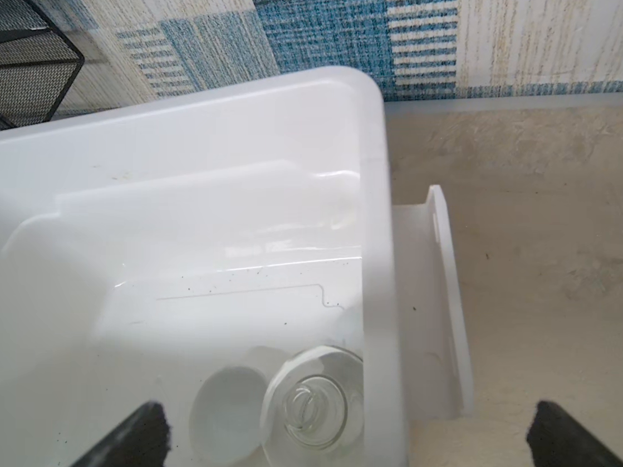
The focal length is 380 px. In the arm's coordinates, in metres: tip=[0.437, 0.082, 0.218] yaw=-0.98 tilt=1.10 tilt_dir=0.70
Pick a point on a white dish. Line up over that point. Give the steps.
White dish: pixel (229, 420)
Spot straight below the gripper: (365, 443)
Offset right in the image ≈ -0.124 m
Offset up in the image ≈ 0.032 m
Image right, in the arm's axes = (cos(yaw), sin(yaw)) = (cos(-0.98), sin(-0.98)) = (0.557, -0.830)
Image up, in the arm's axes = (-sin(yaw), cos(yaw)) = (0.830, 0.557)
Move = offset right × image right + offset up × image up = -0.124 × (0.557, -0.830) + 0.032 × (0.830, 0.557) = (-0.043, 0.121) m
Target = tip + move = (0.437, 0.082) + (-0.043, 0.121) = (0.394, 0.203) m
Distance to move = √((-0.043)² + 0.121²) = 0.128 m
Lined up before the move (within 0.02 m)? 0.128 ≥ 0.02, so no
